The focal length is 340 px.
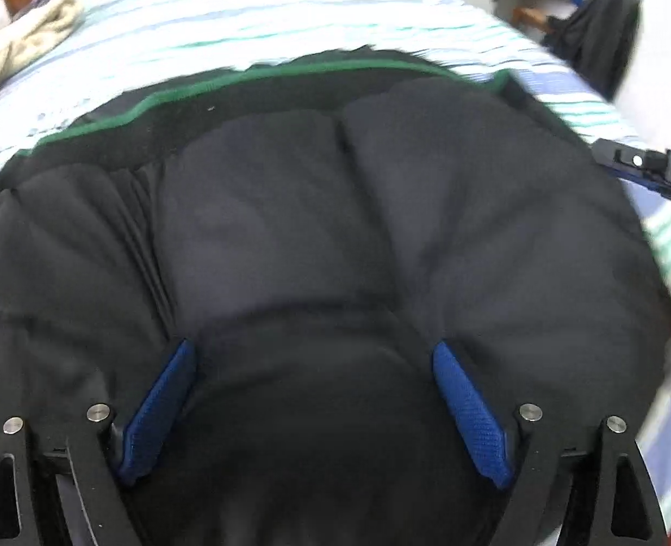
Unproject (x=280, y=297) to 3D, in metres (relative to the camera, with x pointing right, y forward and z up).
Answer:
(-0.018, 0.112, -0.008)

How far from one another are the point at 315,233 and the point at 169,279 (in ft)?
0.196

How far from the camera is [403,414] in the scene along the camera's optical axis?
0.315 ft

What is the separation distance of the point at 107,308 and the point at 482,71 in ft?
1.435

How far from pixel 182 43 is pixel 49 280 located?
371mm

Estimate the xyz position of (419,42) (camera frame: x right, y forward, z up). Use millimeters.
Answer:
(115, 355, 296)

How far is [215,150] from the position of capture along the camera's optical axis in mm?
134

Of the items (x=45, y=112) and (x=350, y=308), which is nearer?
(x=350, y=308)

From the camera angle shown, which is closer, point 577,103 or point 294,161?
point 294,161

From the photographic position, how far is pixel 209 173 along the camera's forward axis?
130 millimetres

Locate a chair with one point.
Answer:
(600, 33)

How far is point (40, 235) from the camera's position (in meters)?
0.104

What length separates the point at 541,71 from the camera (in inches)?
14.00

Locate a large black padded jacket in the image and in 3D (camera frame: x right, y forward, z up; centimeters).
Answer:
[295, 220], at (-1.4, 12.1, 1.9)

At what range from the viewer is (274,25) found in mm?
356

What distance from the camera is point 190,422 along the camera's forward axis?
8.8cm

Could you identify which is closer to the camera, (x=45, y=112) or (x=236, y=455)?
(x=236, y=455)

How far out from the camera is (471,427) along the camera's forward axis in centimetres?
7.9

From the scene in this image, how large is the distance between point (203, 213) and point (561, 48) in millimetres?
1841
